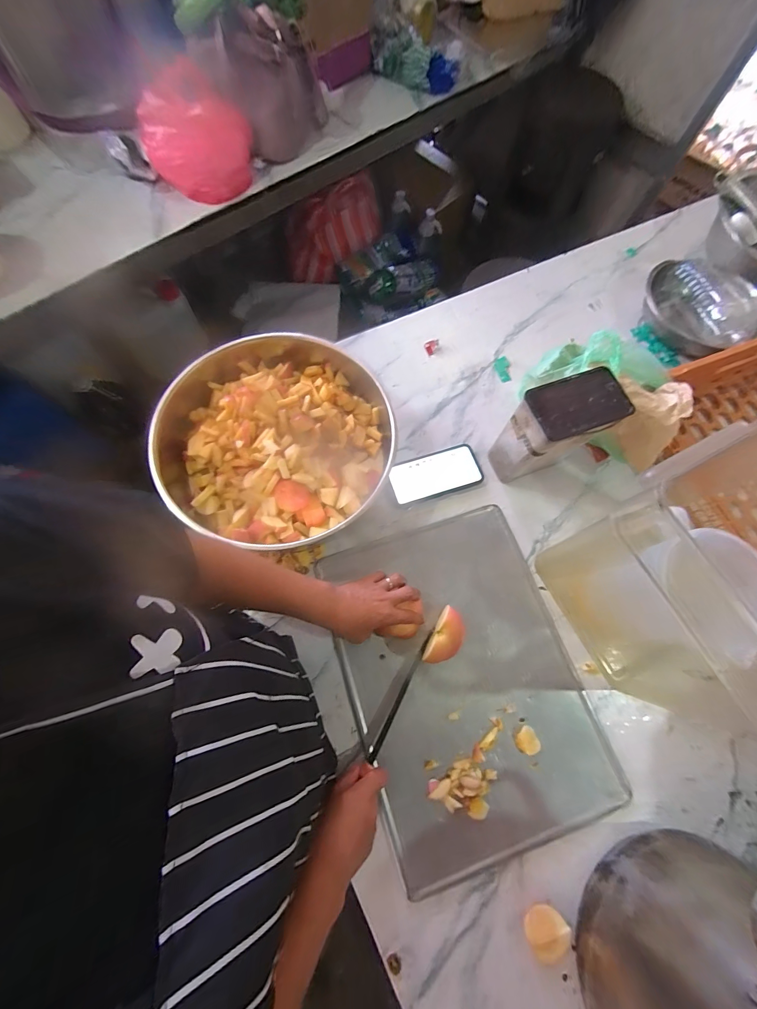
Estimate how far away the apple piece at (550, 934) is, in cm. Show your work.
Edge pixels: (547, 903), (547, 965)
Real span parallel to the image plane ≈ 7.5 cm
Apparent span = 965 − 903 = 62 px
Focal length ≈ 360 px
Distance from the camera = focal length × real span ÷ apparent span = 360 × 7.5 ÷ 62 = 43.5 cm
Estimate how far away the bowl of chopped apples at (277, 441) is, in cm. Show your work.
Edge pixels: (146, 439), (397, 439)
Real span parallel to the image plane ≈ 41.7 cm
Apparent span = 397 − 146 = 251 px
Distance from the camera = focal length × real span ÷ apparent span = 360 × 41.7 ÷ 251 = 59.8 cm
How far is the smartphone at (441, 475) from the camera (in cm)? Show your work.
Edge pixels: (392, 488), (478, 462)
Real span parallel to the image plane ≈ 15.9 cm
Apparent span = √((478 − 392)² + (488 − 462)²) = 90 px
Distance from the camera = focal length × real span ÷ apparent span = 360 × 15.9 ÷ 90 = 63.6 cm
